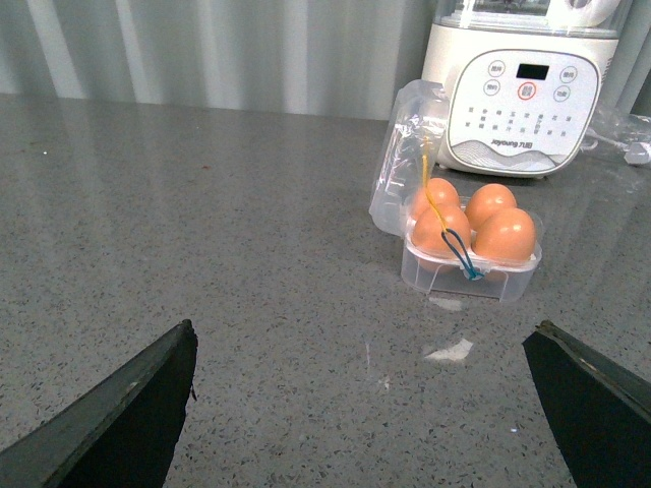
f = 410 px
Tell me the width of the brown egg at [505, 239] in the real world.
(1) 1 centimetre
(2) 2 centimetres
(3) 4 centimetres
(3)
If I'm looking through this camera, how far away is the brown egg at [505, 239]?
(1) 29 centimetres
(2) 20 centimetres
(1)
